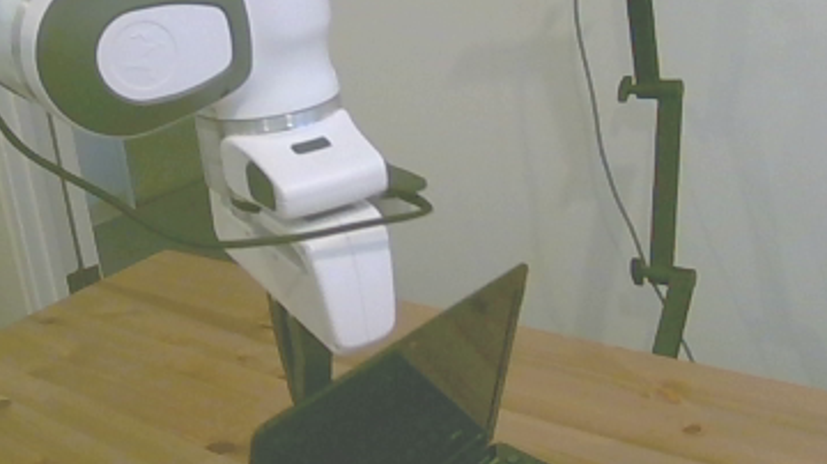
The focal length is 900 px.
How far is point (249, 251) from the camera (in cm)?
57.7
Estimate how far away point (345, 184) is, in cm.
46.5
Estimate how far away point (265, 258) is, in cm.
55.0
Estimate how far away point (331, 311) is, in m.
0.464
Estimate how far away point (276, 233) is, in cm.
52.7
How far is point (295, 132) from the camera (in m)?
0.494
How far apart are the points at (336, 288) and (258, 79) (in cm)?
11.8
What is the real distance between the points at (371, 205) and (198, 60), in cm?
12.0
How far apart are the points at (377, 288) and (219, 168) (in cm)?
11.3
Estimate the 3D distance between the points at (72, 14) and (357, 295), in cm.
19.9
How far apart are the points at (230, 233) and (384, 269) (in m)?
0.162
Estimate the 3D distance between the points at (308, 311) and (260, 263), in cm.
7.0
